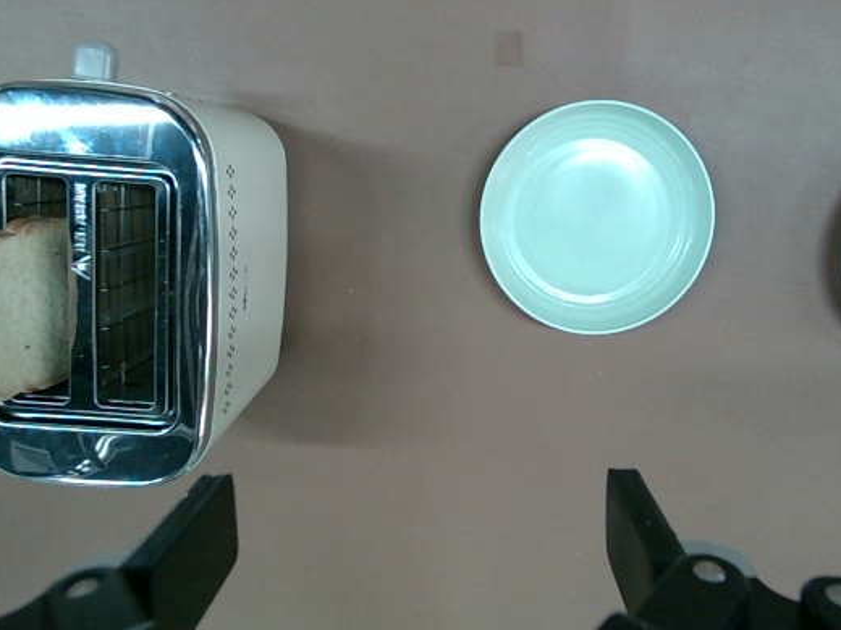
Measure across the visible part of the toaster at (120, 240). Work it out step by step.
Real size: about 24.4 cm
Opposite edges: (120, 84), (120, 483)
Size in pixels = 483 - 84 = 399 px
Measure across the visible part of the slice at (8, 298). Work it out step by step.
Real size: about 9.9 cm
Opposite edges: (8, 225), (8, 398)
Size in pixels = 398 - 225 = 173 px
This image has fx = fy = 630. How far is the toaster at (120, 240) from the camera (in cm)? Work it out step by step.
Depth = focal length * real size / size in pixels = 630 * 24.4 / 399 = 38.5 cm
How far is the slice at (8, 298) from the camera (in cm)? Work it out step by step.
Depth = focal length * real size / size in pixels = 630 * 9.9 / 173 = 36.1 cm
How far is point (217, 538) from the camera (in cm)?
13.9
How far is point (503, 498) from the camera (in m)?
0.59
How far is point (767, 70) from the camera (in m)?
0.54
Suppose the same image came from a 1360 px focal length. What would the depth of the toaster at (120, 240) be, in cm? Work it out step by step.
Depth = focal length * real size / size in pixels = 1360 * 24.4 / 399 = 83.2 cm
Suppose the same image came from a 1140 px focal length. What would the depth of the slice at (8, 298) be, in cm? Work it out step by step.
Depth = focal length * real size / size in pixels = 1140 * 9.9 / 173 = 65.2 cm
